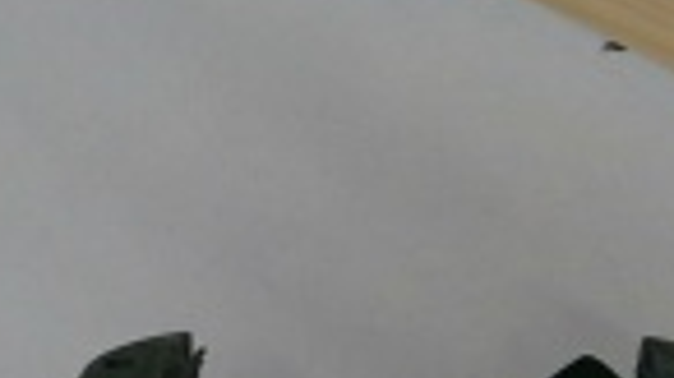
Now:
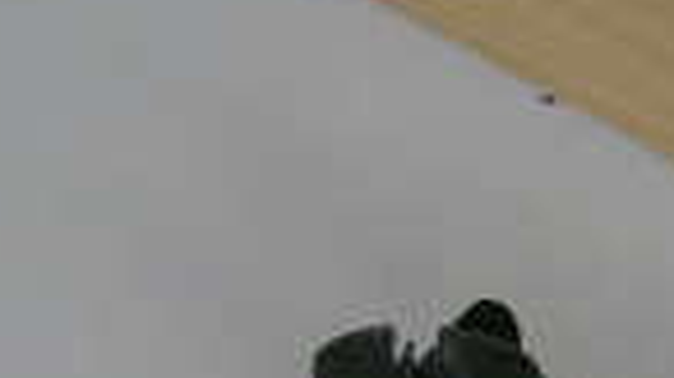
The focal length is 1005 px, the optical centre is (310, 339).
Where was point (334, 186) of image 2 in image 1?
[347, 169]
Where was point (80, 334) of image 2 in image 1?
[25, 377]
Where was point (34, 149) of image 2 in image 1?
out of view
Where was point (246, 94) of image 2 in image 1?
[232, 52]
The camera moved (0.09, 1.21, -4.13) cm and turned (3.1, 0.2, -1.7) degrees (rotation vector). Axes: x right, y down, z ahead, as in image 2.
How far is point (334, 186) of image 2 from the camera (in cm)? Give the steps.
Same point in image 1: (347, 169)
Lens distortion: small
Corrected for the turn = (347, 169) rotated by (-3.1, -0.2, 1.7) degrees = (347, 226)
Disparity in y = 226 - 186 = 40 px
Pixels from centre = 226 - 339 = -113 px
Depth = (focal length * move down - pixels from centre * move ahead) / disparity = (1005 * 1.21 - (-113) * (-4.13)) / 40 = (1216.05 - 466.69) / 40 = 749.36 / 40 = 18.7 cm
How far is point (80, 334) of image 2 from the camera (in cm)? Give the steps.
Same point in image 1: (25, 377)
Lens distortion: small
Corrected for the turn = (25, 377) rotated by (-3.1, -0.2, 1.7) degrees = (18, 423)
Disparity in y = 423 - 334 = 89 px
Pixels from centre = 423 - 339 = 84 px
Depth = (focal length * move down - pixels from centre * move ahead) / disparity = (1005 * 1.21 - 84 * (-4.13)) / 89 = (1216.05 - (-346.92)) / 89 = 1562.97 / 89 = 17.6 cm
